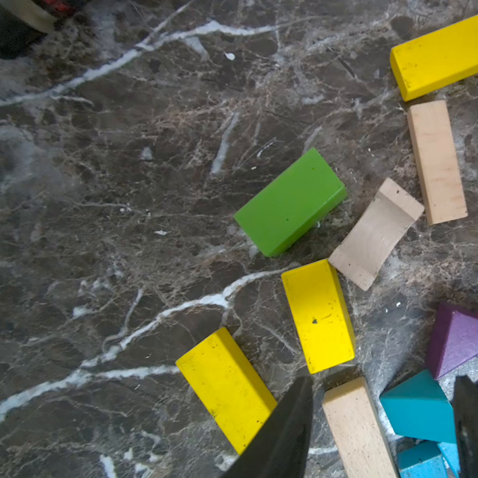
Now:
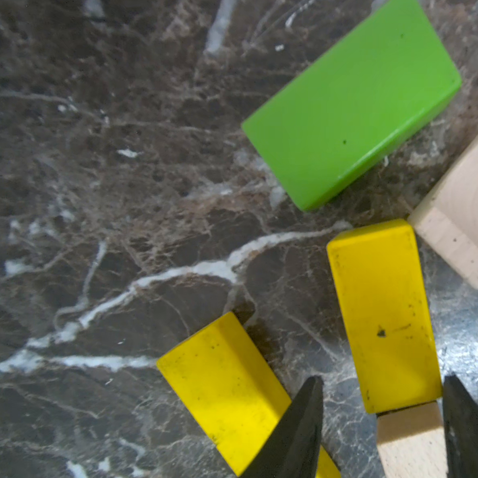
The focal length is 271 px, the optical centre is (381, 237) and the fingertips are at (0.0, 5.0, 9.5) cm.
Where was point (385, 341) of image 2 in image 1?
[317, 326]
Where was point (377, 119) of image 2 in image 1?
[303, 208]
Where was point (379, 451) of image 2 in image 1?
[324, 408]
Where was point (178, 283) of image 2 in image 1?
[189, 311]
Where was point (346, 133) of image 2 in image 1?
[288, 215]
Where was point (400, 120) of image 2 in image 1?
[316, 207]
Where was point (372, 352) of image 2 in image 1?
[310, 333]
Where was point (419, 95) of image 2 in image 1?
[323, 195]
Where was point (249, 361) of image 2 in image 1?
[237, 356]
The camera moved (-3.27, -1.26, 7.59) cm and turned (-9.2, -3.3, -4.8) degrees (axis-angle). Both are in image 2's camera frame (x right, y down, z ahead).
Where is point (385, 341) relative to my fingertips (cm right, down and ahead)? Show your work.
Same point in image 1: (317, 326)
Lens distortion: small
Without the rotation = (317, 326) rotated by (9.2, 3.3, 4.8) degrees = (330, 274)
Shift in y = 274 - 341 = -67 px
Pixels from centre = 274 - 237 = 37 px
Depth = (focal length * move down - pixels from centre * move ahead) / shift = (271 * (-1.26) - 37 * 7.59) / (-67) = (-341.46 - 280.83) / (-67) = -622.29 / (-67) = 9.3 cm
Right of the camera: about 0.1 cm
Down from the camera: about 3.3 cm
From the fingertips = (right, down, depth) - fingertips = (0.1, 3.3, 9.3) - (0.0, 5.0, 9.5) = (0.1, -1.7, -0.2) cm
Between the fingers? maybe
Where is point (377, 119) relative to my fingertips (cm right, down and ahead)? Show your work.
Same point in image 1: (303, 208)
Lens distortion: small
Without the rotation = (303, 208) rotated by (9.2, 3.3, 4.8) degrees = (322, 158)
Shift in x = 322 - 377 = -55 px
Pixels from centre = 322 - 381 = -59 px
Depth = (focal length * move right - pixels from centre * move ahead) / shift = (271 * (-3.27) - (-59) * 7.59) / (-55) = (-886.17 - (-447.81)) / (-55) = -438.36 / (-55) = 8.0 cm
Right of the camera: about -0.1 cm
Down from the camera: about -3.3 cm
From the fingertips = (right, down, depth) - fingertips = (-0.1, -3.3, 8.0) - (0.0, 5.0, 9.5) = (-0.1, -8.3, -1.5) cm
Between the fingers? no
